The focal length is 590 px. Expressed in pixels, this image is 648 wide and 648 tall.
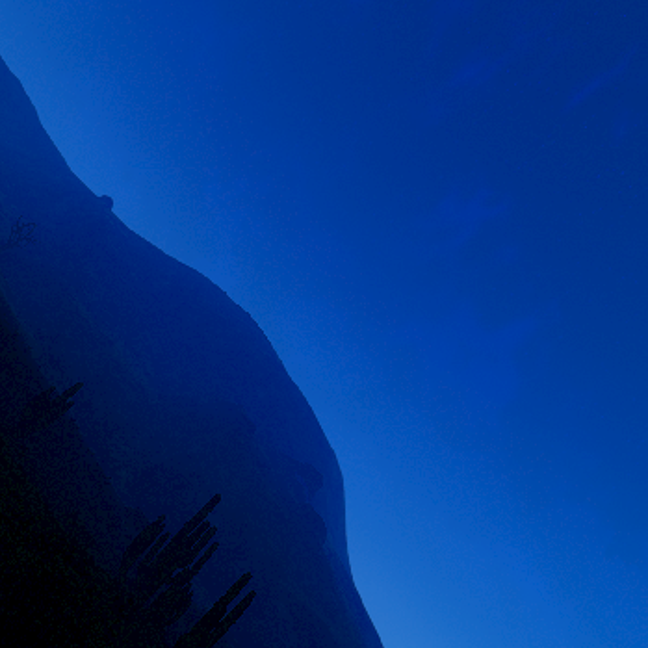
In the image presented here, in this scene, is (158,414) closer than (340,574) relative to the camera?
Yes

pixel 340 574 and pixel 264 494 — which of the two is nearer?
pixel 264 494

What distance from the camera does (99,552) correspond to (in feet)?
98.3

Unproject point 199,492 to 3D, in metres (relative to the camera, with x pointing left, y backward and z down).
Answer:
(12.52, -60.76, 16.73)

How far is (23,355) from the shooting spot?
127ft

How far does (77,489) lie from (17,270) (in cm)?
4170

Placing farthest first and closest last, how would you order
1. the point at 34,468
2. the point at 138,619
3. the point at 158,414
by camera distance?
1. the point at 158,414
2. the point at 34,468
3. the point at 138,619

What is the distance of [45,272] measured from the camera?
70497 mm

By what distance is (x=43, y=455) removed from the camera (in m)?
34.1

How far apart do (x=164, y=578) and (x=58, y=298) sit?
51938 mm

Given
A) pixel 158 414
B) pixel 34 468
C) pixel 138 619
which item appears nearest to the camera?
pixel 138 619

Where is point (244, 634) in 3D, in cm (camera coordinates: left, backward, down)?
(674, -5148, 2490)

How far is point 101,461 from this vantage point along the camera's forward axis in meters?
52.2

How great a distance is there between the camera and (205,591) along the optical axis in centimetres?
5208

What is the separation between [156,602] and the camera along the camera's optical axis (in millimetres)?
23212

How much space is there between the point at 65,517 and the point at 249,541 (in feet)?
123

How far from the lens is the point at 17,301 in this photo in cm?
6079

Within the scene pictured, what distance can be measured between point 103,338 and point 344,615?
40305mm

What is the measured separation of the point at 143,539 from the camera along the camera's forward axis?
85.8 feet

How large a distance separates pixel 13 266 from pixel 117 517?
41.9 meters

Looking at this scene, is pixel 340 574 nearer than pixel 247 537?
No

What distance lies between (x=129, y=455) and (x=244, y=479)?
1513 cm

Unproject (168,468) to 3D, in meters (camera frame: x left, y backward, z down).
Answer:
(15.81, -60.72, 14.57)
